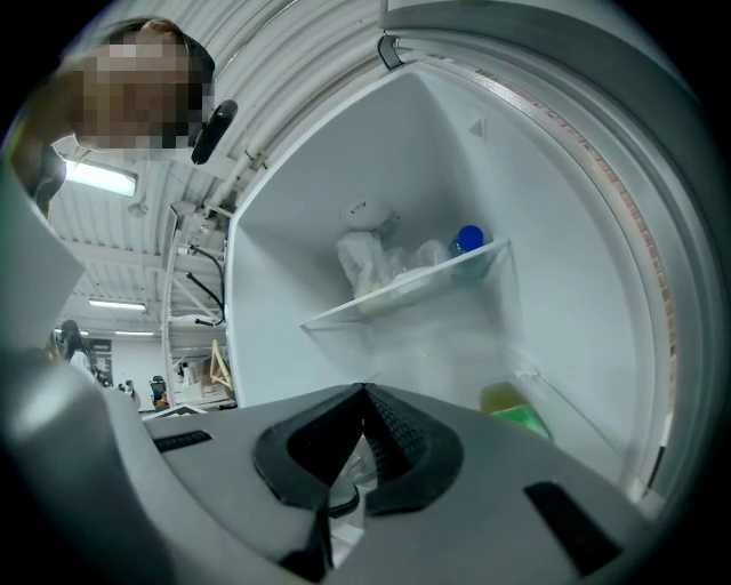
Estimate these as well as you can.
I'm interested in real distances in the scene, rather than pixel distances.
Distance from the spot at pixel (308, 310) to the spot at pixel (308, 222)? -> About 0.207 m.
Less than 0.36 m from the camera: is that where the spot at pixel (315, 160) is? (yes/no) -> Yes.
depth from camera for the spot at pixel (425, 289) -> About 0.362 m.
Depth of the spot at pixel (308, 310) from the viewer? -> About 0.405 m.
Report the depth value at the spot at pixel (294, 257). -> About 0.415 m.
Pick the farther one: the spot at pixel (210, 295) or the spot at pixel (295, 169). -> The spot at pixel (210, 295).
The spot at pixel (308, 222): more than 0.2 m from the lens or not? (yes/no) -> Yes.
